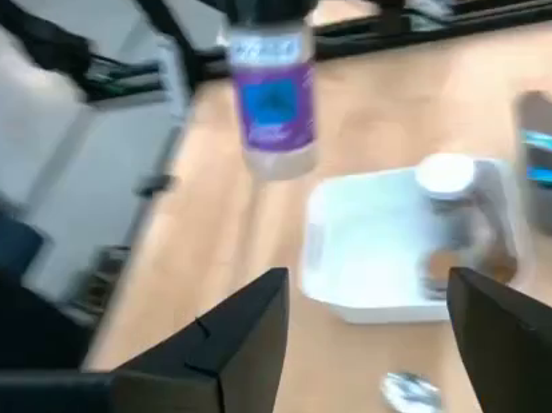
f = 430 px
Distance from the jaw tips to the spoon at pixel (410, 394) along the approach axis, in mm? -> Roughly 200mm.
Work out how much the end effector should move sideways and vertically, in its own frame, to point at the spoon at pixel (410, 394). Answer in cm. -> Right 6cm / down 23cm.
